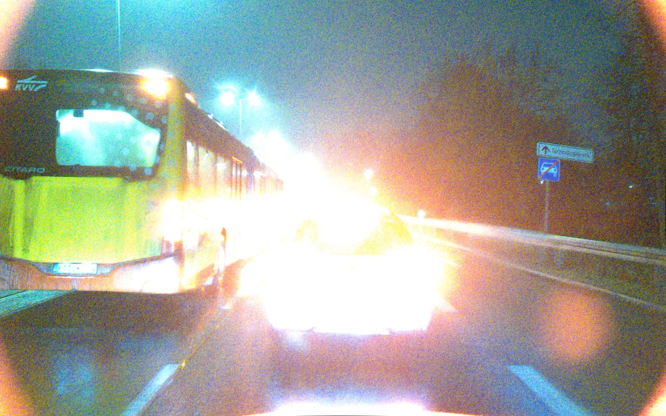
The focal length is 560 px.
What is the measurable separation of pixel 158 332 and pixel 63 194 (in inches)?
77.3

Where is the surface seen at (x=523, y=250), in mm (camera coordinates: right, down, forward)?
(6216, 1454, 18788)

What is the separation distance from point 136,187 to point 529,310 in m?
5.80

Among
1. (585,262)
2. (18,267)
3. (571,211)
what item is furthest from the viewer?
(571,211)

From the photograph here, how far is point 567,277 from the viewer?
40.2 feet

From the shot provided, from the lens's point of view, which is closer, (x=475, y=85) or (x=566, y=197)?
(x=475, y=85)

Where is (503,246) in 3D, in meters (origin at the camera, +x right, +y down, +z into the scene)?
(5.94, 1.44, 20.12)

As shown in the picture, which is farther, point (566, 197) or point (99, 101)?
point (566, 197)

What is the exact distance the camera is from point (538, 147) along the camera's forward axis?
1575 centimetres

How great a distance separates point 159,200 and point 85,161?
3.29 feet

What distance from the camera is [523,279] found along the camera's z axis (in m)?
12.0

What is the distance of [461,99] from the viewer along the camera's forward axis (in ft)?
93.3

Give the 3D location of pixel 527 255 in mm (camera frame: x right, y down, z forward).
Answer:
(5564, 1435, 16487)

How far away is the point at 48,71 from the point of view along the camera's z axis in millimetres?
6759

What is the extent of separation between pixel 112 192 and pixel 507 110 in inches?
983

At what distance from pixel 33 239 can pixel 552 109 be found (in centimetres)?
2738

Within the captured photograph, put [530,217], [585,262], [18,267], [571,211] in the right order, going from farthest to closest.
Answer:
1. [571,211]
2. [530,217]
3. [585,262]
4. [18,267]

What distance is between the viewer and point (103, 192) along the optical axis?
6.83 metres

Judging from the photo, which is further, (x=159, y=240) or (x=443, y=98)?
(x=443, y=98)

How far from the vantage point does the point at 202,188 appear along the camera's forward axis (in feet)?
23.5

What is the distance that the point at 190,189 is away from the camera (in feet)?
23.4

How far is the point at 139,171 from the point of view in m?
6.91

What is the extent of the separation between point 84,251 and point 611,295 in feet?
28.6
